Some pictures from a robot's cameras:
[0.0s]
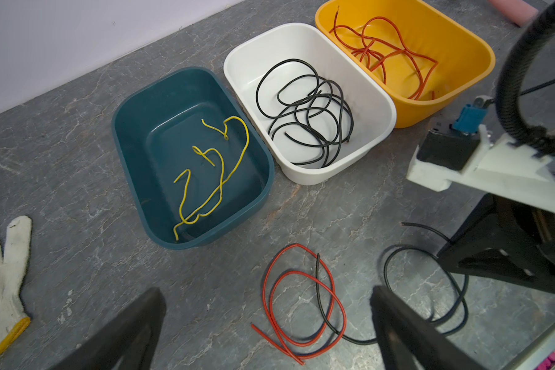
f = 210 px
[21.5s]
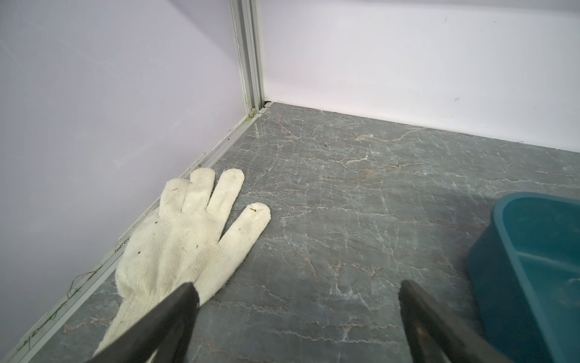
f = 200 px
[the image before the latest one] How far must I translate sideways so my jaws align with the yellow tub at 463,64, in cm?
Right 30.5 cm
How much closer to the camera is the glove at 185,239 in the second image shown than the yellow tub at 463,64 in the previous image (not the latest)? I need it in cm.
10.0 cm
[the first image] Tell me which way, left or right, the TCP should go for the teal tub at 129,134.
Left
